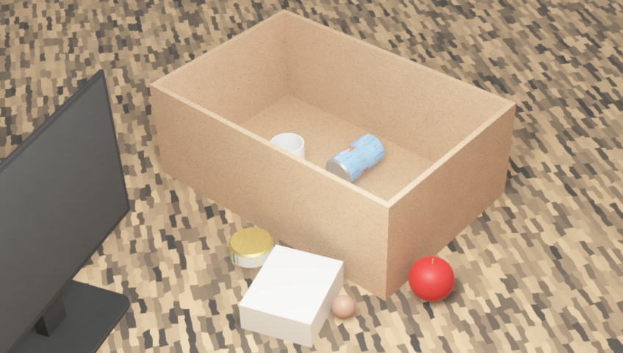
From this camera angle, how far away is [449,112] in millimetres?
1891

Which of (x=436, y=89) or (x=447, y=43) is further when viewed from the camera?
(x=447, y=43)

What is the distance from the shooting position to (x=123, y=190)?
68.28 inches

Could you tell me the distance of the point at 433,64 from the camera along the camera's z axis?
7.574 ft

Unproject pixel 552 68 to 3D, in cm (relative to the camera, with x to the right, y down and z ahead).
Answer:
(59.1, -26.3, 227.9)

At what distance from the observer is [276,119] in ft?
7.00

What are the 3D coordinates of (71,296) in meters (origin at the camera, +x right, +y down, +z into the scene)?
(-0.437, 0.217, 1.696)

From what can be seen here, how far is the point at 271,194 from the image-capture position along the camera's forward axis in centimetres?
175.8

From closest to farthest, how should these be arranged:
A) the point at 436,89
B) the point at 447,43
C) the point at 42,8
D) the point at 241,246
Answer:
the point at 241,246 → the point at 436,89 → the point at 447,43 → the point at 42,8

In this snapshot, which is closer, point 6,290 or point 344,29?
point 6,290

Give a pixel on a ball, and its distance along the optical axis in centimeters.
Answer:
(343, 307), 162.0 centimeters

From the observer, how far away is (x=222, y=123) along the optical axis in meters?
1.75

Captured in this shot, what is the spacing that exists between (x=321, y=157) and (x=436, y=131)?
0.26 meters

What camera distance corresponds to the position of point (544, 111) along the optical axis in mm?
2137

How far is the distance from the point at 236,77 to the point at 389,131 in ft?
1.16

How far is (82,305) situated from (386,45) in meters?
1.09

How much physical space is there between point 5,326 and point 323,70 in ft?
3.05

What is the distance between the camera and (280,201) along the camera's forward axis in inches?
68.87
